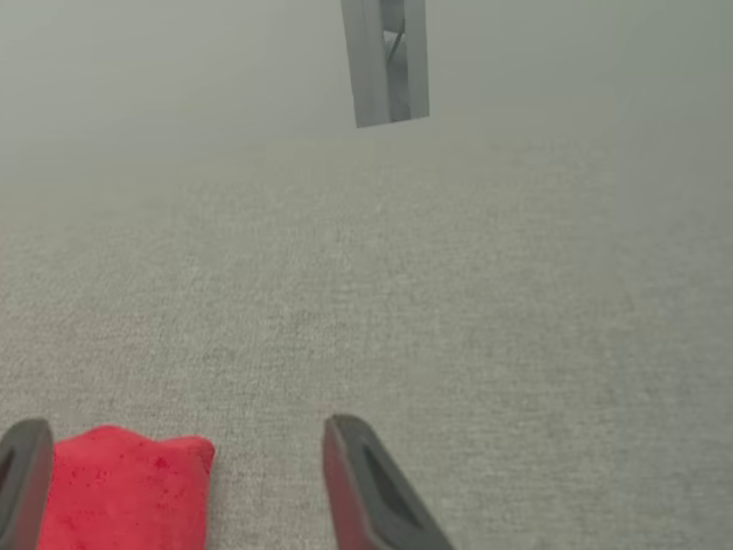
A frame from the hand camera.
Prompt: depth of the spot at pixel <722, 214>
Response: around 27.8 centimeters

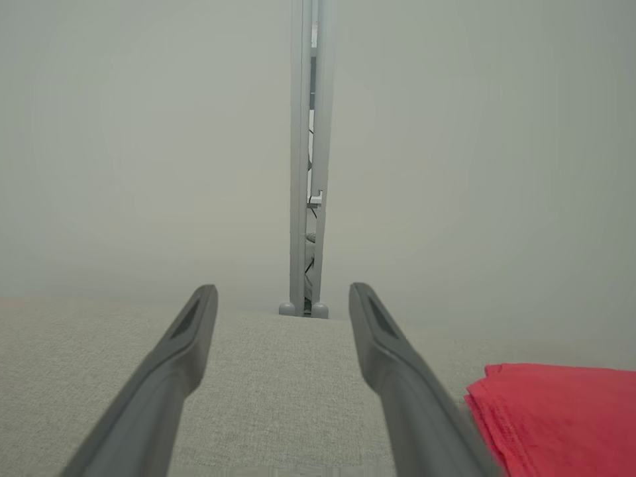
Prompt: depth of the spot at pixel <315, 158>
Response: around 67.3 centimeters

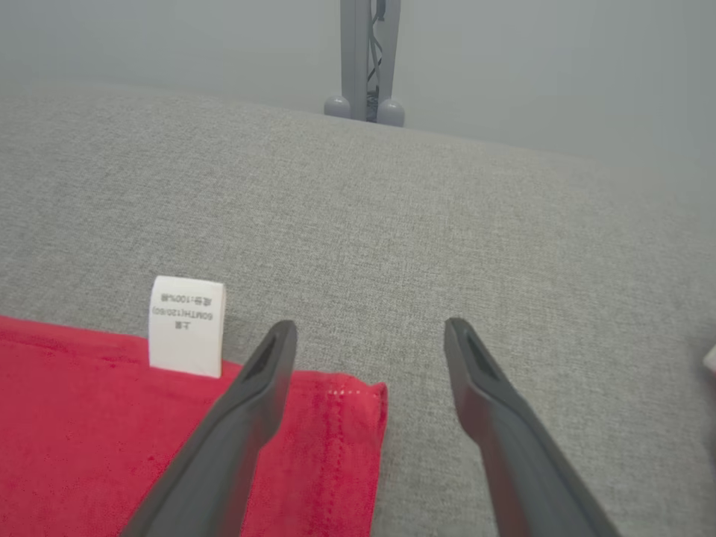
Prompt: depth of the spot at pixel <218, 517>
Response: around 5.9 centimeters

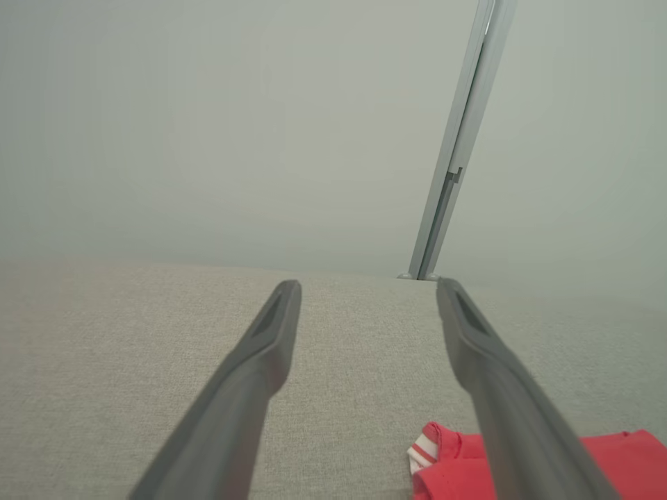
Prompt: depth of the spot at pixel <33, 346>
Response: around 29.4 centimeters

